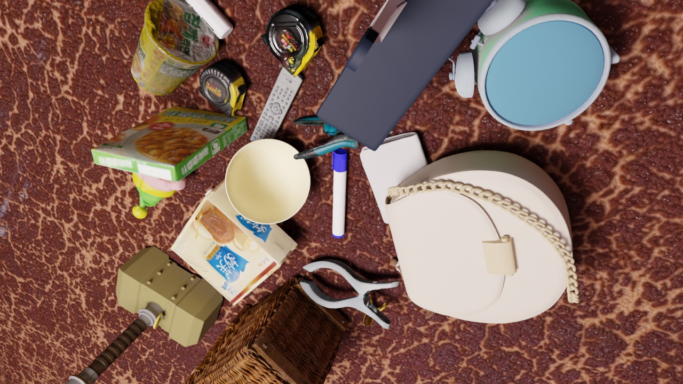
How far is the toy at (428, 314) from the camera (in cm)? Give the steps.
Edge pixels: (391, 258), (431, 317)
Actual size ≈ 10.5 cm
Size in pixels = √((431 - 391)² + (317 - 258)²) = 71 px
Focal length ≈ 490 px
Distance from the camera = focal length × actual size / size in pixels = 490 × 10.5 / 71 = 72.5 cm
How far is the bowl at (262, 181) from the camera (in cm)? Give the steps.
Edge pixels: (224, 181), (310, 181)
Actual size ≈ 12.4 cm
Size in pixels = 310 - 224 = 86 px
Distance from the camera = focal length × actual size / size in pixels = 490 × 12.4 / 86 = 70.7 cm
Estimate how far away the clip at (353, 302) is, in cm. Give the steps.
Edge pixels: (302, 289), (388, 319)
Actual size ≈ 14.2 cm
Size in pixels = √((388 - 302)² + (319 - 289)²) = 91 px
Distance from the camera = focal length × actual size / size in pixels = 490 × 14.2 / 91 = 76.5 cm
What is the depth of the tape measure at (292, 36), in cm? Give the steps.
Edge pixels: (274, 13), (313, 58)
Actual size ≈ 7.3 cm
Size in pixels = √((313 - 274)² + (58 - 13)²) = 60 px
Distance from the camera = focal length × actual size / size in pixels = 490 × 7.3 / 60 = 59.6 cm
